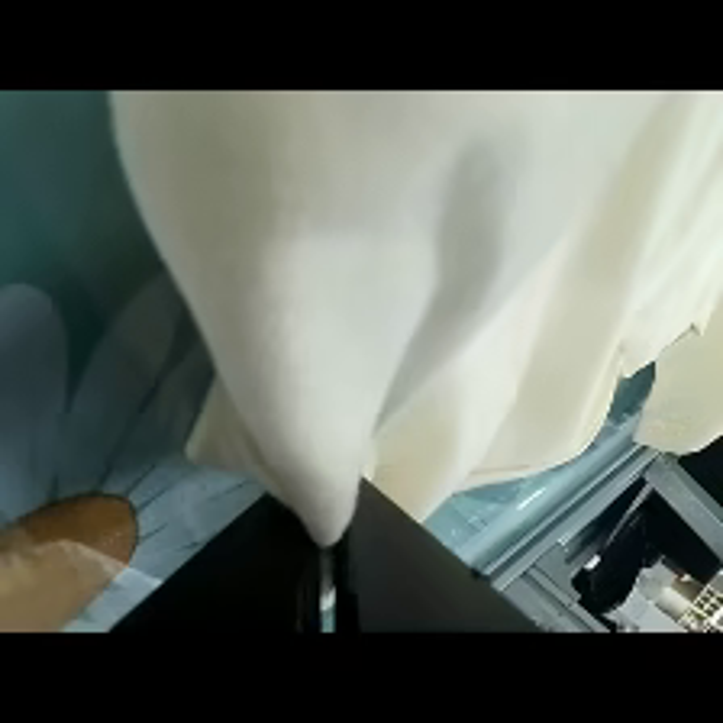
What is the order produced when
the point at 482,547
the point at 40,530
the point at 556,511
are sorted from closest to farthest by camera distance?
1. the point at 40,530
2. the point at 482,547
3. the point at 556,511

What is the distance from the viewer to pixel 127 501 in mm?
138

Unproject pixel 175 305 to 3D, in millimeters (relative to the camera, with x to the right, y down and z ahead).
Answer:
(-24, -10, 117)

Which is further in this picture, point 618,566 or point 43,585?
point 618,566

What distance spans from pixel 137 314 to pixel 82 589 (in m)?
0.060

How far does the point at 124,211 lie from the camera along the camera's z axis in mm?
100

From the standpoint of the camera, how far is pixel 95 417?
0.121 metres

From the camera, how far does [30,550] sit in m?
0.127

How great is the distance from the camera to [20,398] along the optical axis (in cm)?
10.7

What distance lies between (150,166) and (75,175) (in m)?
0.012

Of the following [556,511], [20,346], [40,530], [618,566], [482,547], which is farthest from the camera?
[618,566]

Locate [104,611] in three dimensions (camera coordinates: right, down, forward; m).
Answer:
(-0.047, 0.048, 0.156)

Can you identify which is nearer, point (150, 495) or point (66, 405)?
point (66, 405)

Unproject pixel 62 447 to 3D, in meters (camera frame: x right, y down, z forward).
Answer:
(-0.042, 0.011, 0.119)

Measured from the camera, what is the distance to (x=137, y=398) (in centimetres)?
12.5

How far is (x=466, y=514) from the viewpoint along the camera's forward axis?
312 millimetres

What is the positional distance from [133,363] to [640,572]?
57.1 cm

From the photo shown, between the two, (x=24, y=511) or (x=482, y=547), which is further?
(x=482, y=547)

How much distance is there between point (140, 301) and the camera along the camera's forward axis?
0.369 feet

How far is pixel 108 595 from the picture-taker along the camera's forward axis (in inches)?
6.00

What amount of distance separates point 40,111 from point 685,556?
569 mm
